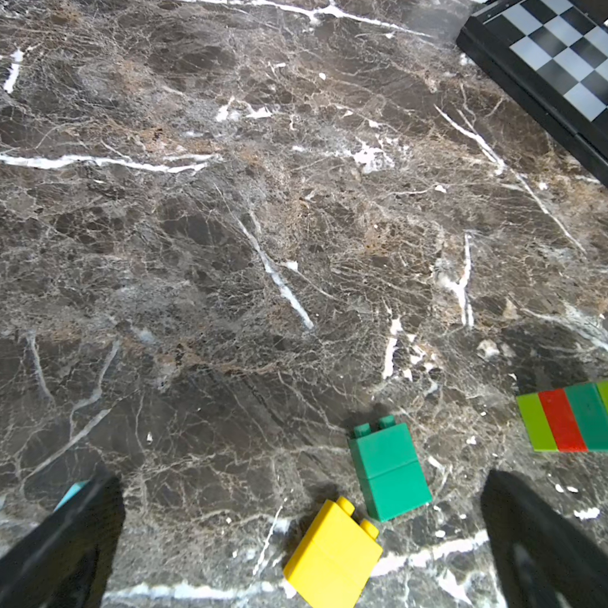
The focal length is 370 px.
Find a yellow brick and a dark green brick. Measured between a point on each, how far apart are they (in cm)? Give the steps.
Yellow brick: pixel (332, 559), depth ≈ 17.9 cm
Dark green brick: pixel (390, 470), depth ≈ 19.9 cm
Difference across the image ≈ 4.5 cm
Depth difference = 19.9 - 17.9 = 2.0 cm
Total distance = √(difference across the image² + depth difference²) = √(4.5² + 2.0²) = 4.9 cm
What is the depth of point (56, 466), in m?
0.186
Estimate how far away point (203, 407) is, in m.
0.209
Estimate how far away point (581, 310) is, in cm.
28.3
